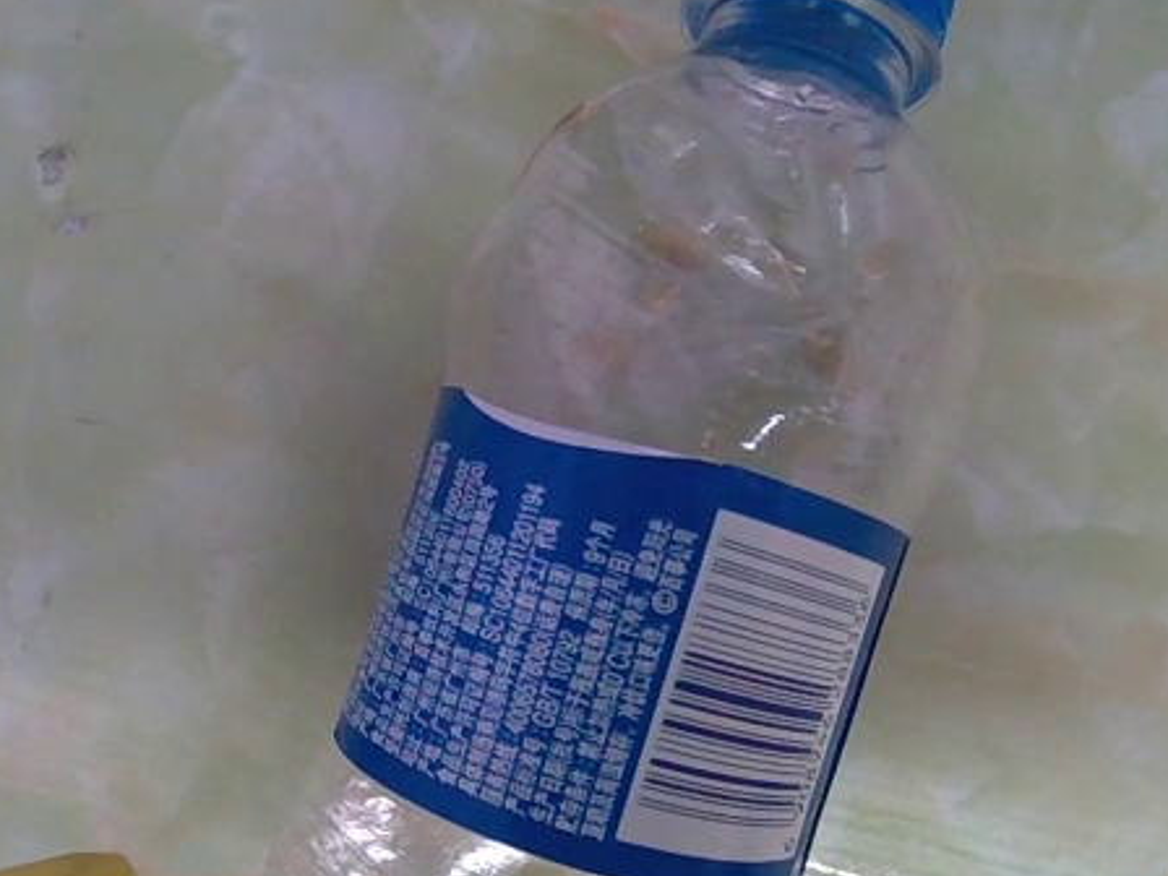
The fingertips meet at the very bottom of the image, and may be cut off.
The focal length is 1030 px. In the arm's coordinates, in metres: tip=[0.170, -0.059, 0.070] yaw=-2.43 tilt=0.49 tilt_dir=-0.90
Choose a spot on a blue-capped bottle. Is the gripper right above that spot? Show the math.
Blue-capped bottle: pixel (640, 582)
Spot straight below the gripper: (650, 838)
Gap right in the image: about -0.001 m
Gap up in the image: about 0.025 m
Image right, in the arm's axes = (cos(yaw), sin(yaw)) = (cos(-2.43), sin(-2.43)) = (-0.757, -0.653)
Image up, in the arm's axes = (-sin(yaw), cos(yaw)) = (0.653, -0.757)
Move = gap right * image right + gap up * image up = -0.001 * (-0.757, -0.653) + 0.025 * (0.653, -0.757) = (0.017, -0.018) m
Goal = tip + move = (0.170, -0.059) + (0.017, -0.018) = (0.187, -0.077) m
Length of the move = sqrt(0.017^2 + (-0.018)^2) = 0.025 m
Lined up (within 0.02 m)? 0.025 >= 0.02, so no
